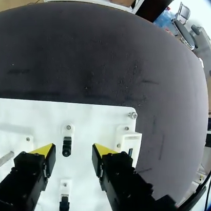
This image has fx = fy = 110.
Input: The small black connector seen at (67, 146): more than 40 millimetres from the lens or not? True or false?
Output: True.
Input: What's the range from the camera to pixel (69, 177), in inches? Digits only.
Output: 4.7
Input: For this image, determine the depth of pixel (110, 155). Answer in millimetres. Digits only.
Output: 86
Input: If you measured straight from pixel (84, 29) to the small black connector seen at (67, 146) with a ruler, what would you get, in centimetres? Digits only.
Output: 17.4
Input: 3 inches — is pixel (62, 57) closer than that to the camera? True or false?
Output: False.
